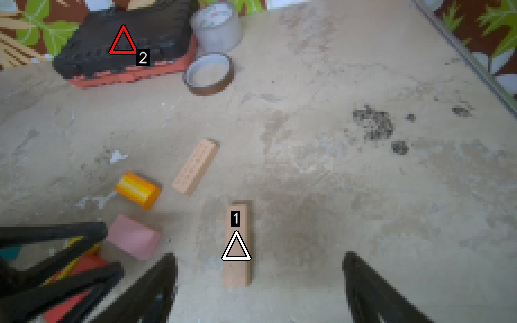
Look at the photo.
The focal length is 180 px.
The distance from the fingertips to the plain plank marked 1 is 4.2 inches.
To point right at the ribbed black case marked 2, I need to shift 9.8 inches left and 4.9 inches up.
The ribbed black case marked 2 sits 13.5 inches from the camera.
